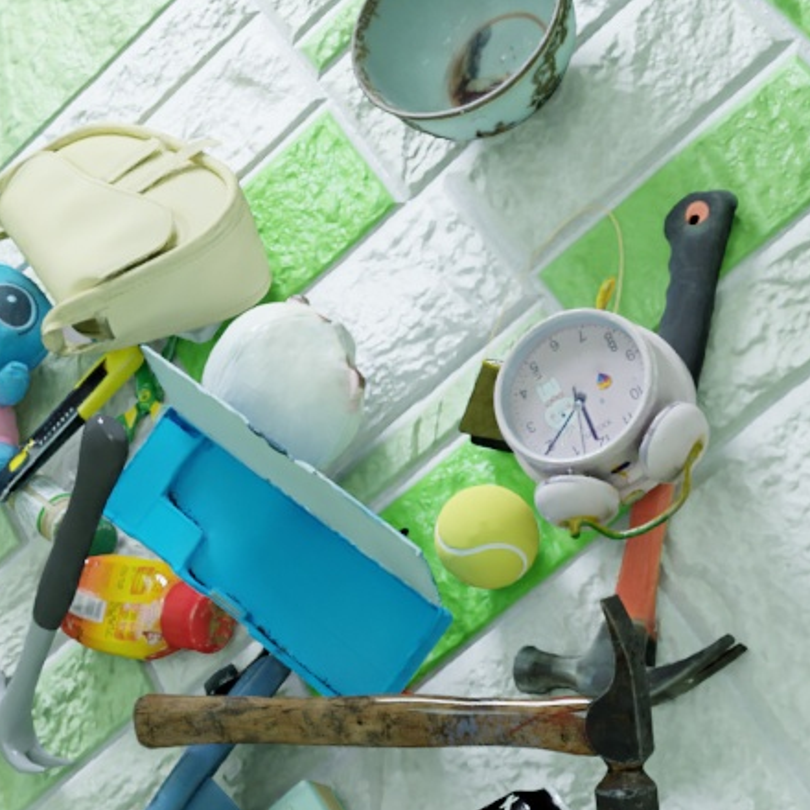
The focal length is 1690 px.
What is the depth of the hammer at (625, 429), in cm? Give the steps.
Edge pixels: (671, 208), (677, 696)
Real size parallel to the image plane ≈ 30.0 cm
Size in pixels = sqrt((677 - 671)^2 + (696 - 208)^2) = 488 px
Distance from the camera = focal length * real size / size in pixels = 1690 * 30.0 / 488 = 103.9 cm
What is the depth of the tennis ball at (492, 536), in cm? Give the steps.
Edge pixels: (433, 538), (539, 538)
Real size parallel to the image plane ≈ 6.7 cm
Size in pixels = 539 - 433 = 106 px
Distance from the camera = focal length * real size / size in pixels = 1690 * 6.7 / 106 = 106.8 cm
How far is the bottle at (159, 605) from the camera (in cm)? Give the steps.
Edge pixels: (75, 594), (236, 628)
Real size parallel to the image plane ≈ 11.8 cm
Size in pixels = sqrt((236 - 75)^2 + (628 - 594)^2) = 165 px
Distance from the camera = focal length * real size / size in pixels = 1690 * 11.8 / 165 = 120.9 cm
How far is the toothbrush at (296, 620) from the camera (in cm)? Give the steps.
Edge pixels: (206, 535), (408, 679)
Real size parallel to the image plane ≈ 16.9 cm
Size in pixels = sqrt((408 - 206)^2 + (679 - 535)^2) = 248 px
Distance from the camera = focal length * real size / size in pixels = 1690 * 16.9 / 248 = 115.2 cm
